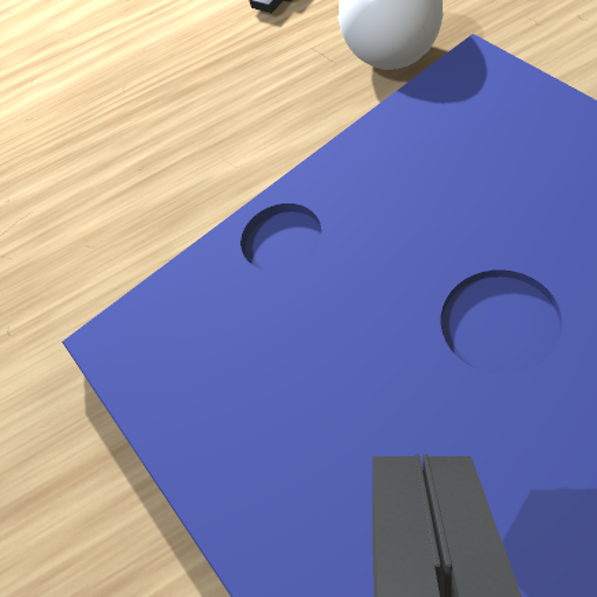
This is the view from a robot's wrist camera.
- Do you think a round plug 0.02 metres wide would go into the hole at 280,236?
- Yes
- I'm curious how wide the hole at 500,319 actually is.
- 0.03 metres
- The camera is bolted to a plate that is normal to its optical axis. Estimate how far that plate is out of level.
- 34 degrees
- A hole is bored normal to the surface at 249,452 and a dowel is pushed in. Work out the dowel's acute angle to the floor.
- 90 degrees
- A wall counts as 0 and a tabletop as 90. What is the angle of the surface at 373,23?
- 25 degrees
